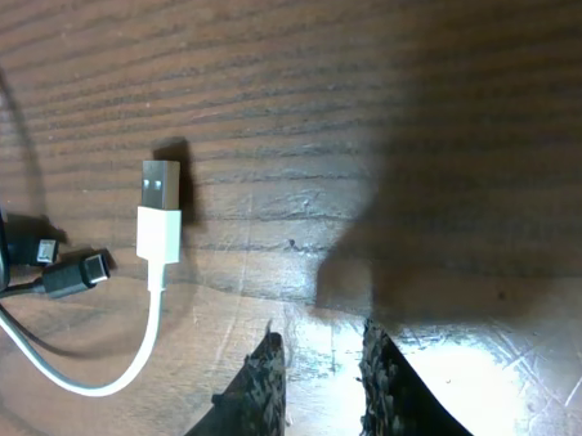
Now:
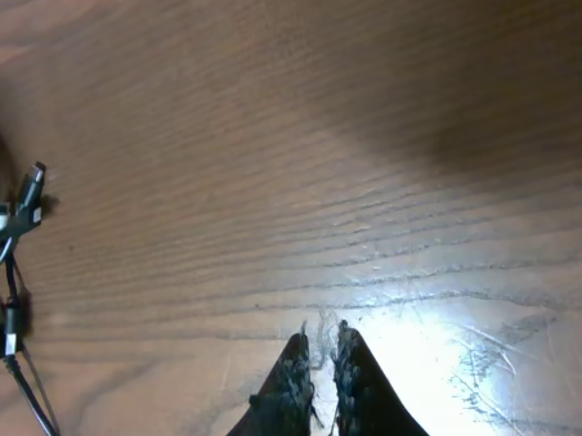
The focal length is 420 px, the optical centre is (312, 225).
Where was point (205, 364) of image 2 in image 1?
[187, 326]
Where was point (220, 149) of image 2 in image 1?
out of view
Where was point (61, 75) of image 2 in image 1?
out of view
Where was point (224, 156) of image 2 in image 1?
out of view
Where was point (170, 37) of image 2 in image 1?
out of view
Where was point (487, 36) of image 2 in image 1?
out of view
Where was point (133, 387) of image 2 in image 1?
[71, 341]
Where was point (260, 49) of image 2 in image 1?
out of view
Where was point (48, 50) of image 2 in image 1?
out of view
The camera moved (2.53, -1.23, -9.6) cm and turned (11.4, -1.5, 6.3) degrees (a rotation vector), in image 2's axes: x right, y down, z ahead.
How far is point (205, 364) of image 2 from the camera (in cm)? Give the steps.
Same point in image 1: (187, 326)
Lens distortion: small
Without the rotation = (187, 326) rotated by (-11.4, 1.5, -6.3) degrees = (207, 433)
Disparity in y = 433 - 364 = 69 px
Pixels from centre = 433 - 225 = 208 px
Depth = (focal length × move down - pixels from centre × move ahead) / disparity = (420 × (-1.23) - 208 × (-9.6)) / 69 = (-516.6 - (-1996.8)) / 69 = 1480.2 / 69 = 21.5 cm
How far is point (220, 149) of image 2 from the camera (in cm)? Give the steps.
Same point in image 1: out of view, so can't triangulate
Depth ≈ 19.3 cm
